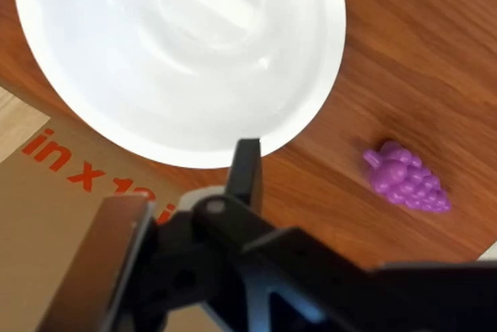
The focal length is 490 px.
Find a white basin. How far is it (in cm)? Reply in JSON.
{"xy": [183, 17], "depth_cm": 36.9}
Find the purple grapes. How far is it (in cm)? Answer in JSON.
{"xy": [406, 181], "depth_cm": 36.5}
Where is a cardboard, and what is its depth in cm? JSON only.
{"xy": [29, 231], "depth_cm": 36.6}
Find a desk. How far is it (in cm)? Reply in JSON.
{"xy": [485, 36], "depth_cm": 33.9}
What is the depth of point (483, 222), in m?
0.399
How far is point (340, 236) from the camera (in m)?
0.431
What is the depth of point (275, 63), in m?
0.357
